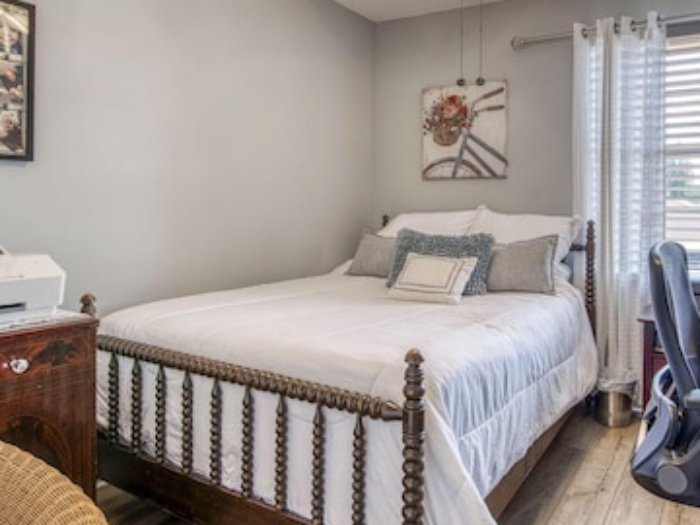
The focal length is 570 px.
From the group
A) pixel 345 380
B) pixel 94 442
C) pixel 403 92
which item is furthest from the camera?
pixel 403 92

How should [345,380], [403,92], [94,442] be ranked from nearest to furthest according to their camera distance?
[345,380], [94,442], [403,92]

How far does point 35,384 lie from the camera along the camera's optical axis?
190cm

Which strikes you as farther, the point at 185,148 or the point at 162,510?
the point at 185,148

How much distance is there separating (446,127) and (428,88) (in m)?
0.33

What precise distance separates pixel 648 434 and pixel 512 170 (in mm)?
2319

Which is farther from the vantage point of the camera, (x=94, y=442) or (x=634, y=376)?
(x=634, y=376)

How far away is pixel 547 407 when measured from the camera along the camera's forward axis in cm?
231

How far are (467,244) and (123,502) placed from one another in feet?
6.03

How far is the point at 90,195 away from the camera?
2.58m

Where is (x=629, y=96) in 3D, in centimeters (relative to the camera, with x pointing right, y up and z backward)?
(159, 94, -298)

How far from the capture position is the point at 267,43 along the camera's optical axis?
10.7 feet

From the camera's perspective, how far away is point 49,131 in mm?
2423

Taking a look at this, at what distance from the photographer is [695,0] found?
2.81 meters

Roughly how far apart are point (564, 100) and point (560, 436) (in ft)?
6.36

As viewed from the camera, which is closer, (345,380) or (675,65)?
(345,380)

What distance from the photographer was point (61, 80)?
7.99ft

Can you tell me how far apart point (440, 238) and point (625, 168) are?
1151 millimetres

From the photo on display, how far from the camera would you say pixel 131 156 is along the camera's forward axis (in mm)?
2699

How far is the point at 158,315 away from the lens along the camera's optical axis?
7.48 feet

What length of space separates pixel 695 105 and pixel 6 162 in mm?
3277

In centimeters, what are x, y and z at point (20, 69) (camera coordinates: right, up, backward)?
(-123, 74, -229)

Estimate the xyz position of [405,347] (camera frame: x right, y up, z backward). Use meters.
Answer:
(0.18, -0.25, -1.79)
